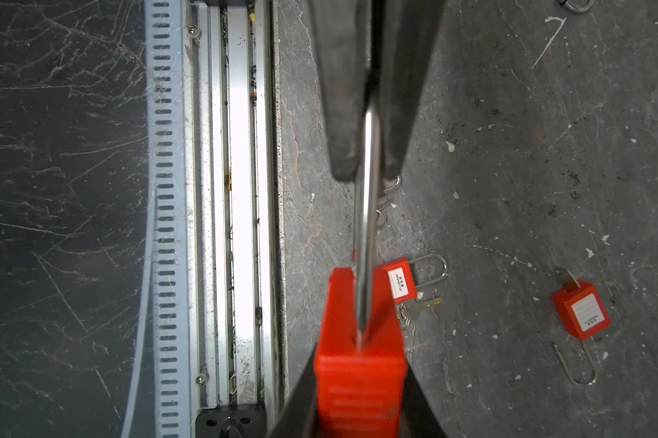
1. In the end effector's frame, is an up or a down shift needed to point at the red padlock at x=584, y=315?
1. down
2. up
1. down
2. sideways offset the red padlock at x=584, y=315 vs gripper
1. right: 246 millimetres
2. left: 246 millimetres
1. right: 246 millimetres
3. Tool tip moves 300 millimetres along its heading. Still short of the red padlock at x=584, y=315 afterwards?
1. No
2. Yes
1. No
